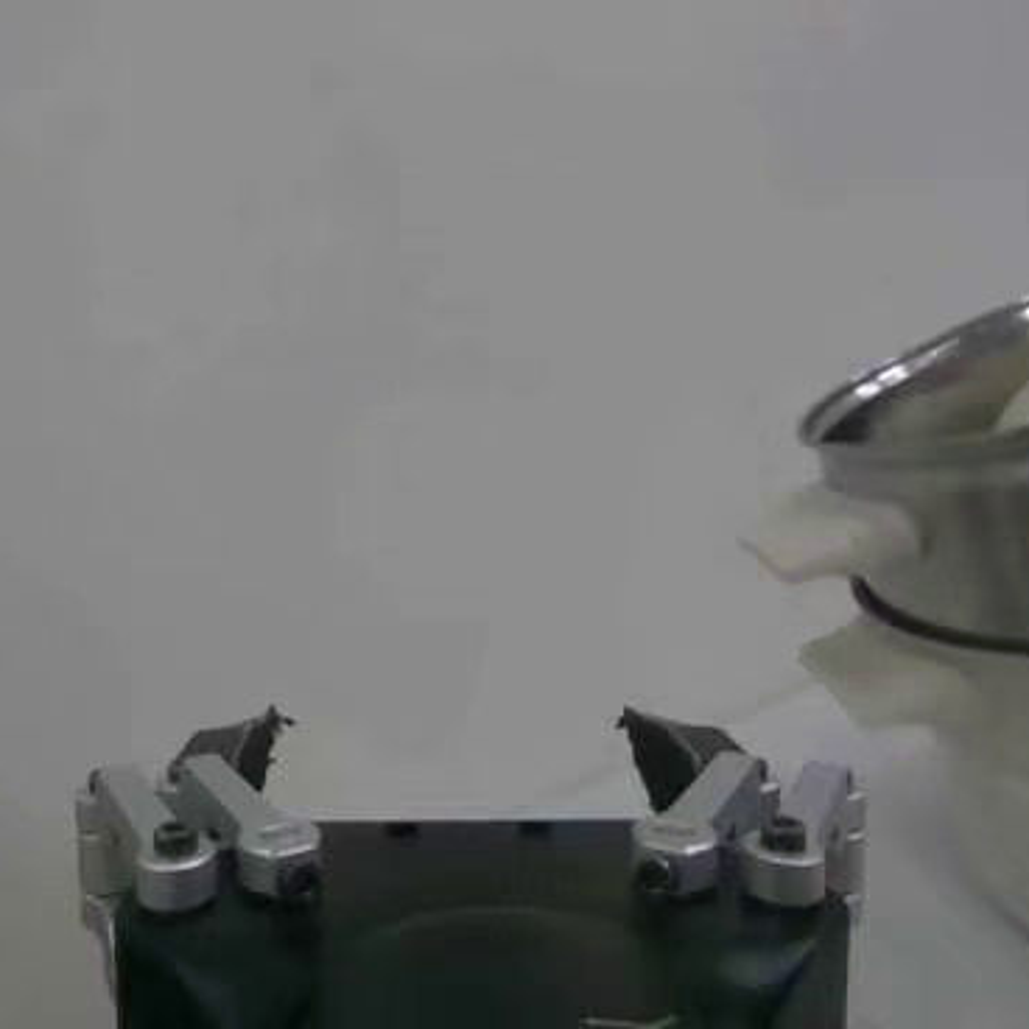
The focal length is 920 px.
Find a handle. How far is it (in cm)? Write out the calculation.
Location: (831, 535)
Opposite edges: (742, 542), (914, 519)
Size in pixels = sqrt((914 - 742)^2 + (542 - 519)^2) = 174 px
Actual size ≈ 6.0 cm
Depth = focal length * actual size / size in pixels = 920 * 6.0 / 174 = 31.7 cm
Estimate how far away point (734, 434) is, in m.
0.61
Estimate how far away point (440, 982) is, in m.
0.13
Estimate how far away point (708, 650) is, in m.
0.64
